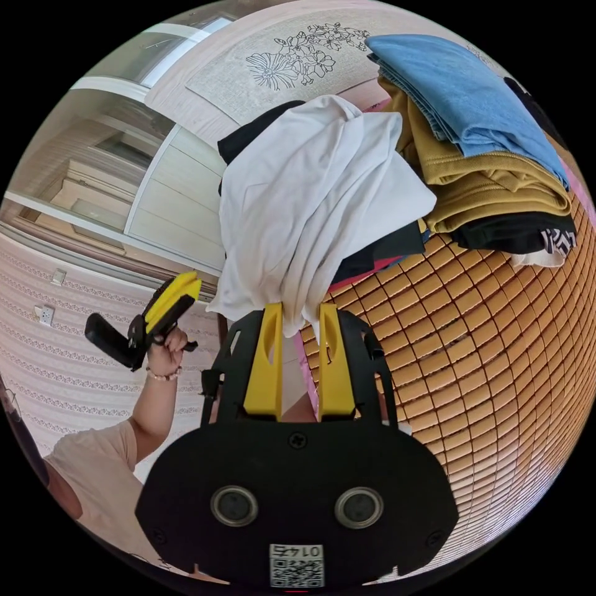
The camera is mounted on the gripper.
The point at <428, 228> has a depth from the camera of 28 centimeters.
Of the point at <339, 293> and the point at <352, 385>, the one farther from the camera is the point at <339, 293>.
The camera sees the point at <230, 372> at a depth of 7 centimeters.
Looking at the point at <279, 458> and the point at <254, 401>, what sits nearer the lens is the point at <279, 458>.
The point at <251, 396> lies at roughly 6 centimeters from the camera.
